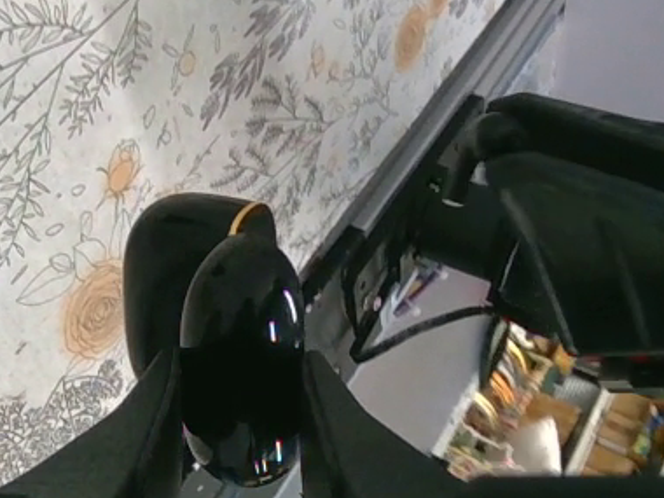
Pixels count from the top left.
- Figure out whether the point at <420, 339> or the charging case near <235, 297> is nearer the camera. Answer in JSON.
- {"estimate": "charging case near <235, 297>"}
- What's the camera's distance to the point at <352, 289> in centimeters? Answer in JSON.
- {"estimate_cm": 48.1}
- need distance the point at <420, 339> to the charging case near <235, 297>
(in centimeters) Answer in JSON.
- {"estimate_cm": 58.1}
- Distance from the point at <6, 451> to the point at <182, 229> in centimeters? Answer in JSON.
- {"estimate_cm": 15.9}
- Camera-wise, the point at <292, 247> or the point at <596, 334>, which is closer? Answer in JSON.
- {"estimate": "point at <596, 334>"}
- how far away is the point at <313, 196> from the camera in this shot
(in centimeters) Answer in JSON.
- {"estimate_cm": 41.0}
